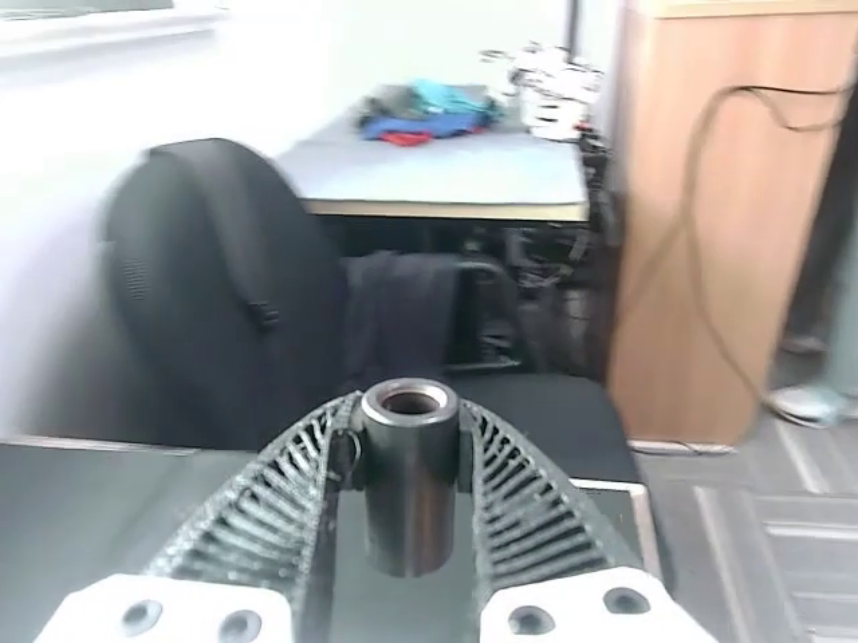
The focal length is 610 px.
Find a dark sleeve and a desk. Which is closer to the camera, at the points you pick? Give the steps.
Dark sleeve: pixel (409, 484), depth ≈ 12.1 cm
Desk: pixel (443, 166), depth ≈ 84.8 cm
Depths: 12.1 < 84.8
Closer: dark sleeve
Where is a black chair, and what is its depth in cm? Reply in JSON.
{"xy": [203, 281], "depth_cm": 54.3}
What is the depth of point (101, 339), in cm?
70.3
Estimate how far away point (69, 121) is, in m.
0.66
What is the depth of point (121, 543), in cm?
35.4
